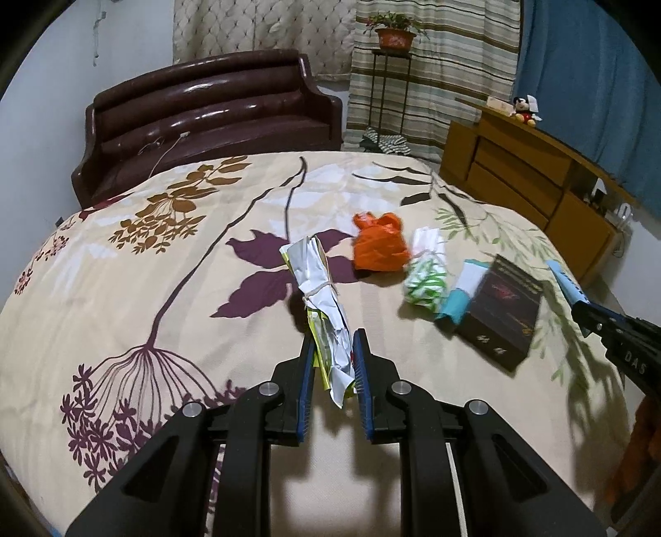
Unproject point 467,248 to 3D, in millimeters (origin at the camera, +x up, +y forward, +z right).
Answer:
(29, 222, 129)

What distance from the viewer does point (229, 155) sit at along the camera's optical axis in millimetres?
1306

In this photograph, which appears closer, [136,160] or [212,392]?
[212,392]

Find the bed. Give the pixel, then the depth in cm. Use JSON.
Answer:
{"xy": [173, 289], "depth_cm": 16.9}

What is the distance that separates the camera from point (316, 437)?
11.1cm

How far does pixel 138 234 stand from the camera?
0.714 feet

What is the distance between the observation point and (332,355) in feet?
0.36

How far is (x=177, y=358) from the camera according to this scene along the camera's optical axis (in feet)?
0.43

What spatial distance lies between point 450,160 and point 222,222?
183.8cm

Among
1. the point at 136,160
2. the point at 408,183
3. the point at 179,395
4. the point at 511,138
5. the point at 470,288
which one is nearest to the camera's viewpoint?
the point at 179,395

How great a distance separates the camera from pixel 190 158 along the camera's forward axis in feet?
3.83

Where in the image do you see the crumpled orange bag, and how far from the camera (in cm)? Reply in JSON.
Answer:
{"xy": [378, 245], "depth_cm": 17.1}

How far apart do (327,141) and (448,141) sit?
0.89 m

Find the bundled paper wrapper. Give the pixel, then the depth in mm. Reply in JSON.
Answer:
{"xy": [320, 297], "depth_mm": 125}

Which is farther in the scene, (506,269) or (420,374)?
(506,269)

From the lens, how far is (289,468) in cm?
9.7

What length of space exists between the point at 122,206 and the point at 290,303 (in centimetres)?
32.7

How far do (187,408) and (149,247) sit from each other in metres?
0.21

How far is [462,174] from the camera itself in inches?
59.09

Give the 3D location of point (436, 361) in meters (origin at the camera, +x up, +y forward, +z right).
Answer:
(-0.052, 0.144, 0.064)

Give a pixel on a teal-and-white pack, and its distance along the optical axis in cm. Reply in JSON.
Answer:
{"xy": [458, 293], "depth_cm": 16.4}

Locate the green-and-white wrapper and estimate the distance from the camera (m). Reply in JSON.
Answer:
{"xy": [427, 272], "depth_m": 0.160}
